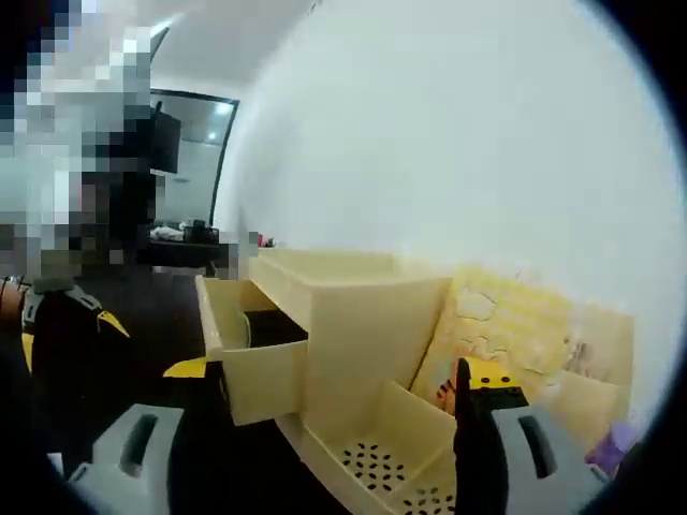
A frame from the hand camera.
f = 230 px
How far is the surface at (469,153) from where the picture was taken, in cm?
23

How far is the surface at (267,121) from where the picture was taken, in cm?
90

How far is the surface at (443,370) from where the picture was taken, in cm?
16

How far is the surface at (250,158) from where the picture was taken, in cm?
104

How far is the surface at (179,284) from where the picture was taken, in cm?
46

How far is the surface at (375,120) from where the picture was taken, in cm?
36

